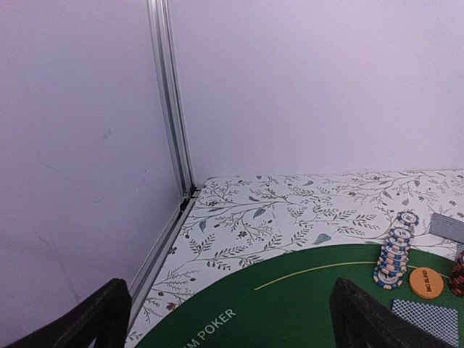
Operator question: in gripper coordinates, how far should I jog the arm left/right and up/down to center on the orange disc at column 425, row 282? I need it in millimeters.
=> 233 mm to the right, 123 mm down
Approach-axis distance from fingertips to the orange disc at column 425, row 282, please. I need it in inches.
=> around 2.8 in
